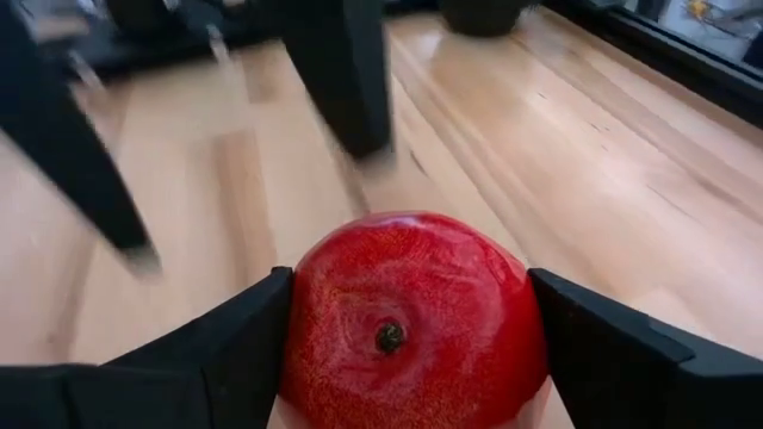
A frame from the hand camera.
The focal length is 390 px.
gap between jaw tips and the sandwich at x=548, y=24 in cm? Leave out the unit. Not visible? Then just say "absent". absent
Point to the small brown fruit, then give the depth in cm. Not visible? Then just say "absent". absent
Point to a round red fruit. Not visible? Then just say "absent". x=405, y=316
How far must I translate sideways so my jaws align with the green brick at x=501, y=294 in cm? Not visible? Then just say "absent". absent
